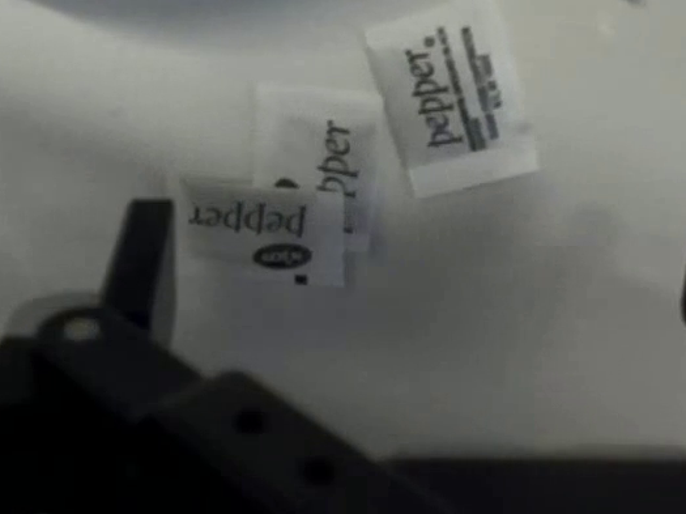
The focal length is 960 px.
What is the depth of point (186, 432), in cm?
8.9
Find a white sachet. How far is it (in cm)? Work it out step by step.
Position in the image: (442, 60)
Edges: (388, 115), (518, 79)
Size in the image = sqrt((518 - 388)**2 + (115 - 79)**2) = 135 px
Real size ~ 2.6 cm
Distance = focal length * real size / size in the image = 960 * 2.6 / 135 = 18.5 cm
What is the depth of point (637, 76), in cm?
18.3
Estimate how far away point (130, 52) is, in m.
0.191
